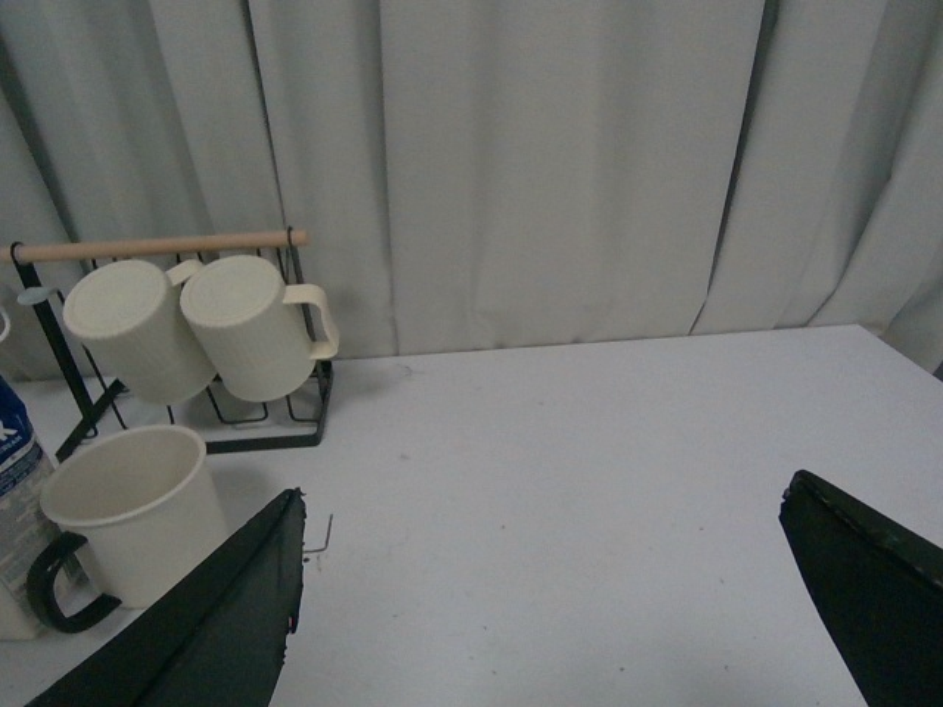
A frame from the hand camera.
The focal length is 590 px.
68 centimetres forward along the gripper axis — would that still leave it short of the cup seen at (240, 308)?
Nope.
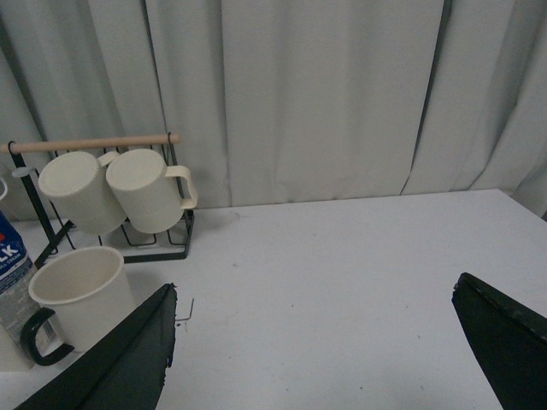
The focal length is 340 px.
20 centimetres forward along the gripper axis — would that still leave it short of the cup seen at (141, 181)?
Yep.
